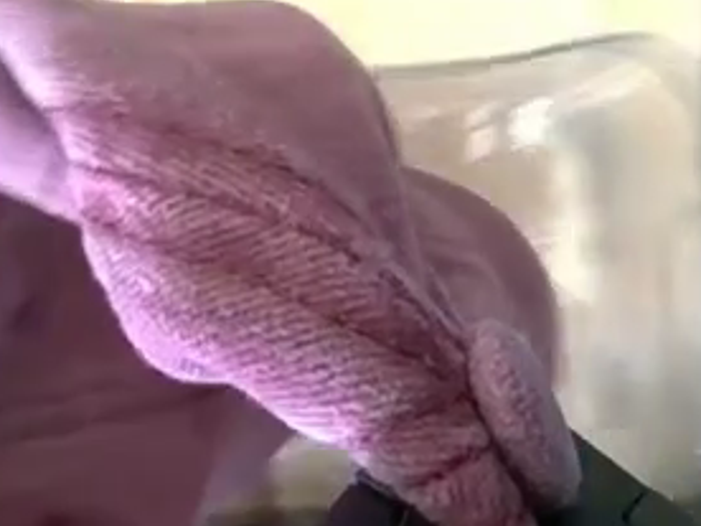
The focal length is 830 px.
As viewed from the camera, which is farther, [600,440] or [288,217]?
[600,440]

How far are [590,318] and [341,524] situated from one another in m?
0.281

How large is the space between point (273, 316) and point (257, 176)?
0.014 m

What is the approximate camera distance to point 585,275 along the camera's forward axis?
0.328 metres

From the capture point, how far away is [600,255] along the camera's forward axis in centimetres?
32.7

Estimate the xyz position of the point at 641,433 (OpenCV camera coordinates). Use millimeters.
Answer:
(122, 71, 334)

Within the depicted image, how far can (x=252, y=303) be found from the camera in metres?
0.077

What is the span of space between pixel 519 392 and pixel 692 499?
0.304m

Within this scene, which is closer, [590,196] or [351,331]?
[351,331]

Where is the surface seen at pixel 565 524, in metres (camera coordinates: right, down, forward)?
(0.018, 0.022, 0.068)

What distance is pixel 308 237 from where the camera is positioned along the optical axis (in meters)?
0.078

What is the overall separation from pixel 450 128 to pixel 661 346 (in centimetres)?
12.5

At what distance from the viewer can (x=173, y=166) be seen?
0.264 ft

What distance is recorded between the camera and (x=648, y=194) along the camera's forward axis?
0.323 m

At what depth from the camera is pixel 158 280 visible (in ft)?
0.257

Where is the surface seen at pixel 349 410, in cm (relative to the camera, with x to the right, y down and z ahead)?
(0.0, 1.3, 7.4)

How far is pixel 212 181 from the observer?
0.080 meters

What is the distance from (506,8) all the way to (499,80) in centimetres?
2.7

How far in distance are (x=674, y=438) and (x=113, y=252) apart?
12.09 inches

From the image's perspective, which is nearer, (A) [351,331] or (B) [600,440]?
(A) [351,331]

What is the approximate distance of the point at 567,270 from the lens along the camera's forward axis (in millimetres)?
329
